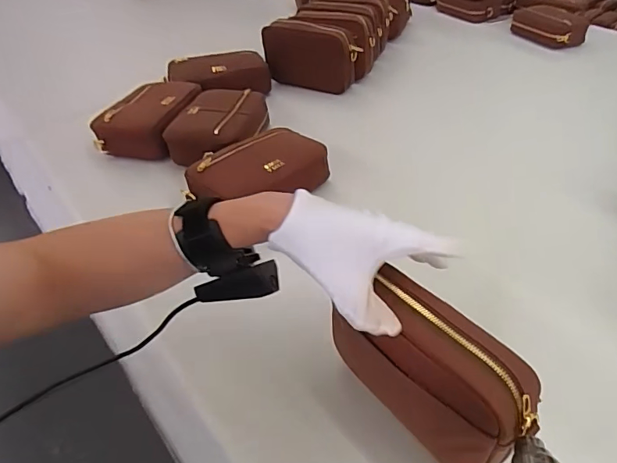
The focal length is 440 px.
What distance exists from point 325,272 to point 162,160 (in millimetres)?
536

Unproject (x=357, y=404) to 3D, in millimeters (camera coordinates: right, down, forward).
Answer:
(50, 171, 426)

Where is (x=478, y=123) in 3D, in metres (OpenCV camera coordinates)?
(0.346, -0.217, 0.854)

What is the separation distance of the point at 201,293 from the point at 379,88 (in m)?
0.76

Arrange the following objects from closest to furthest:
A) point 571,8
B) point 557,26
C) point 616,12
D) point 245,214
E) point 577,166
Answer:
1. point 245,214
2. point 577,166
3. point 557,26
4. point 571,8
5. point 616,12

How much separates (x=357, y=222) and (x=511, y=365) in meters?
0.17

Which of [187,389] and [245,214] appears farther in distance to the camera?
[187,389]

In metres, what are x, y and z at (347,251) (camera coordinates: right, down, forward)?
(0.034, 0.017, 0.359)

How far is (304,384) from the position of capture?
0.45 metres

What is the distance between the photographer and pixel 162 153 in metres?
0.79

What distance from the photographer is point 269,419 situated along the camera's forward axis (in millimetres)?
438

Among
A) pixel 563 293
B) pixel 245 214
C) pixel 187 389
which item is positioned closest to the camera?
pixel 245 214

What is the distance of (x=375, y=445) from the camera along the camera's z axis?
1.324ft

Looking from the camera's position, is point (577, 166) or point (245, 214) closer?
point (245, 214)

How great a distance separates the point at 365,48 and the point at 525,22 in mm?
513

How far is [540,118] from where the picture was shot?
833 mm

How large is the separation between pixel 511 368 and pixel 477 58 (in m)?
0.95

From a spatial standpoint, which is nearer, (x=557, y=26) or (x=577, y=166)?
(x=577, y=166)

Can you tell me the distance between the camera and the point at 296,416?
435mm

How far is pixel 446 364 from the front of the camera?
0.31m

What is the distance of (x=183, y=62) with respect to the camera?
94.6 cm

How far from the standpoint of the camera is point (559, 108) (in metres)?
0.84

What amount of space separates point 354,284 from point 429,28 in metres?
1.14
